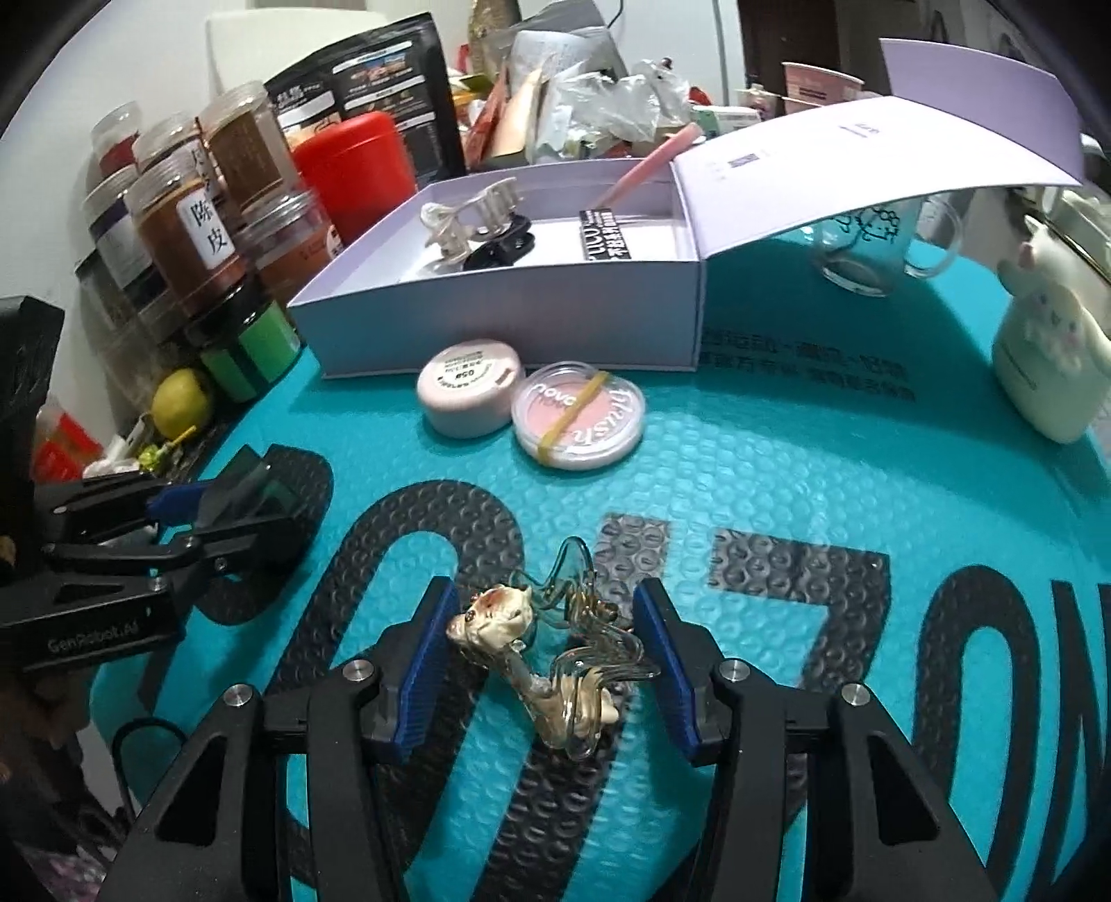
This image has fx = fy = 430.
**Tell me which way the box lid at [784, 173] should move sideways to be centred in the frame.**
Left.

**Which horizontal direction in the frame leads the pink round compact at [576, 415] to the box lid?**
Right.

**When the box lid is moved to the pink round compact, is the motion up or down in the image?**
Down.

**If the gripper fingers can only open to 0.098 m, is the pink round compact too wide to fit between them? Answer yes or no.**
No.

